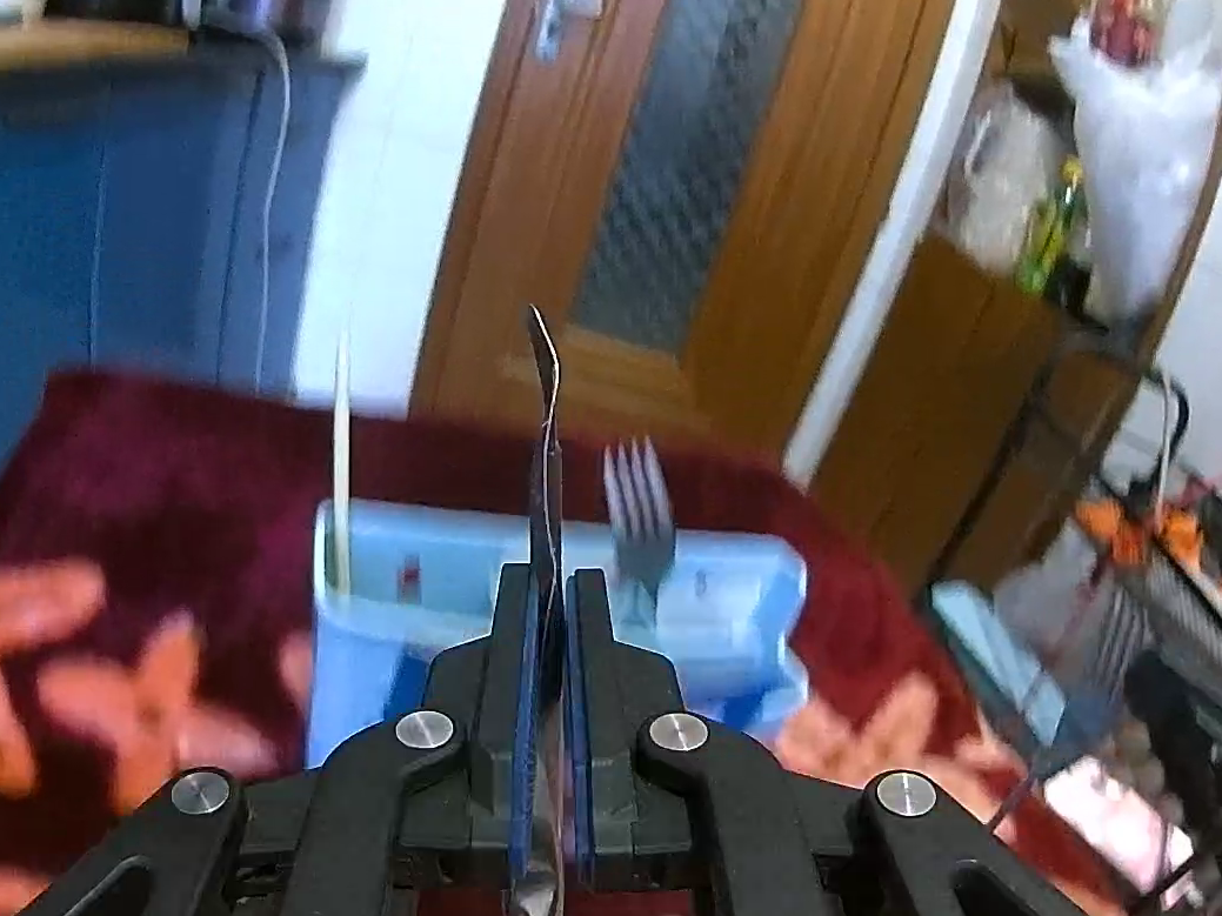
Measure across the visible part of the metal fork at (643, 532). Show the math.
True size ≈ 6.6 cm
Opposite edges: (626, 443), (657, 601)
Size in pixels = √((657 − 626)² + (601 − 443)²) = 161 px
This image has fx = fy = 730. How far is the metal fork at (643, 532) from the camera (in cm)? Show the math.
Depth = focal length × true size ÷ size in pixels = 730 × 6.6 ÷ 161 = 29.9 cm
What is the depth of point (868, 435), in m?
1.299
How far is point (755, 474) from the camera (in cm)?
58.0
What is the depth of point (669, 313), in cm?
151.9
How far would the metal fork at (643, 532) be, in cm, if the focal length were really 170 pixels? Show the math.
Depth = focal length × true size ÷ size in pixels = 170 × 6.6 ÷ 161 = 7.0 cm
